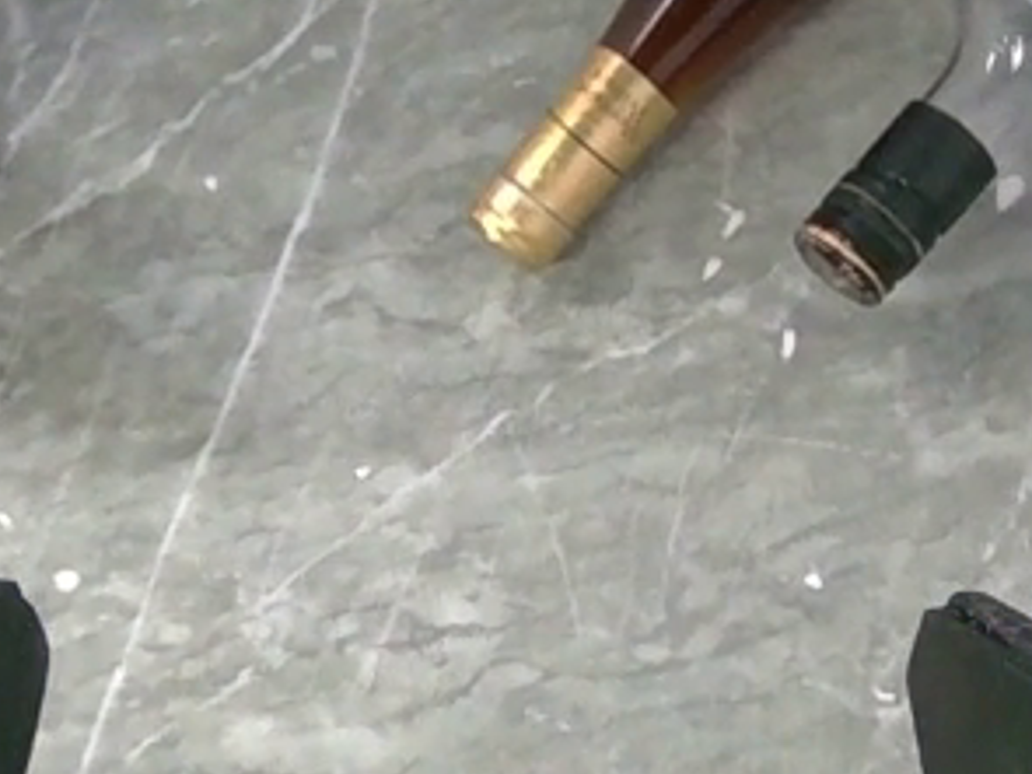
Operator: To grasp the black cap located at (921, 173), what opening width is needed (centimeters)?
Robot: 2.8cm
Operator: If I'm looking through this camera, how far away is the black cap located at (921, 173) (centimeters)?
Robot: 37.7cm
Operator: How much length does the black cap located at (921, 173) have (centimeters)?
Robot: 5.1cm
